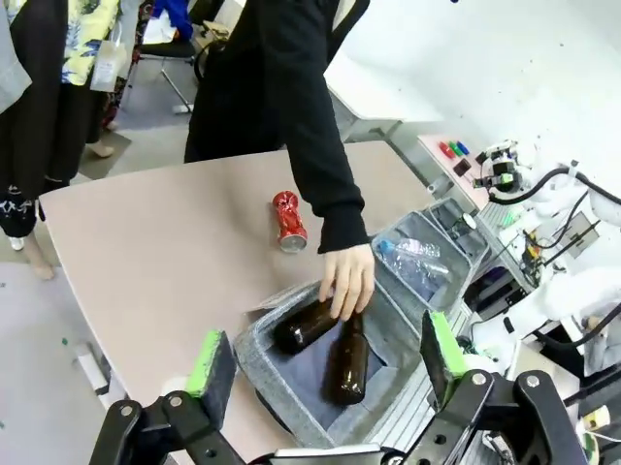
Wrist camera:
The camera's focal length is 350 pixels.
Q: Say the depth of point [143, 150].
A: It's roughly 1751 millimetres from the lens.
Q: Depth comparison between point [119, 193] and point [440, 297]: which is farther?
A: Point [440, 297] is farther.
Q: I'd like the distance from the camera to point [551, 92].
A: It's about 2628 millimetres away.
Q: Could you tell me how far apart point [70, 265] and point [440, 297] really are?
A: roughly 780 millimetres
